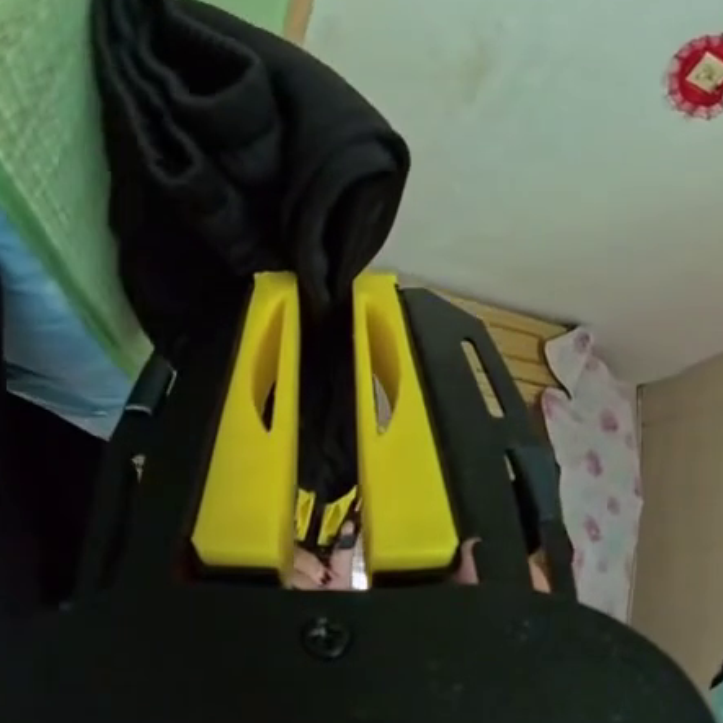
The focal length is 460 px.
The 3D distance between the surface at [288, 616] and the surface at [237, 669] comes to 0.9 cm.
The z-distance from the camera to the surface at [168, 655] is 4.8 cm.
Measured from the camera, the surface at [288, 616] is 5.4 cm away.
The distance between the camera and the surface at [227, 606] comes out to 5.4 cm.
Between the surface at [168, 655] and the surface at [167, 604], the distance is 0.7 cm.
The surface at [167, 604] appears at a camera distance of 5.3 cm.
